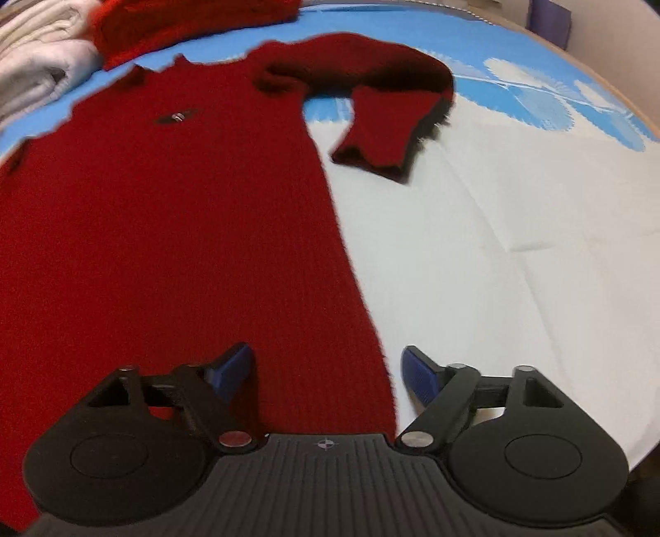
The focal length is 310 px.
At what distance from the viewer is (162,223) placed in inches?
8.47

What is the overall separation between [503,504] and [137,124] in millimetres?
434

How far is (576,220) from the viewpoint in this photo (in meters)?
0.228

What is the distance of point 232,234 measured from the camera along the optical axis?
198 millimetres

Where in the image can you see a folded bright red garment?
(185,24)

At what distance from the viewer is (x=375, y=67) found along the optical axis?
0.919ft

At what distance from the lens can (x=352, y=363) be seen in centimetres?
16.2

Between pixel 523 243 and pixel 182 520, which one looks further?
pixel 523 243

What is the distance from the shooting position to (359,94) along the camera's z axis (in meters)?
0.291

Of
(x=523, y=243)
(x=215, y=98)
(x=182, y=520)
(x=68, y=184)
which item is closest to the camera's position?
(x=182, y=520)

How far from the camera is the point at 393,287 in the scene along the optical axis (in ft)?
0.638

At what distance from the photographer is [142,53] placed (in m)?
0.557

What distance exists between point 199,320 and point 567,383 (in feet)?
0.766

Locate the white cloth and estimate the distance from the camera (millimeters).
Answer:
[515, 247], 209 millimeters

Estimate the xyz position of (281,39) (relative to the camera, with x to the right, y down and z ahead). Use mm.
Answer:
(-98, -513, 516)

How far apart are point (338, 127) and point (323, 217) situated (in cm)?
13.6

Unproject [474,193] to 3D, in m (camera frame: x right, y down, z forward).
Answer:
(0.129, -0.073, 0.241)

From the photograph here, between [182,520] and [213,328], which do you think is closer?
[182,520]

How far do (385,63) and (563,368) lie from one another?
1.093ft
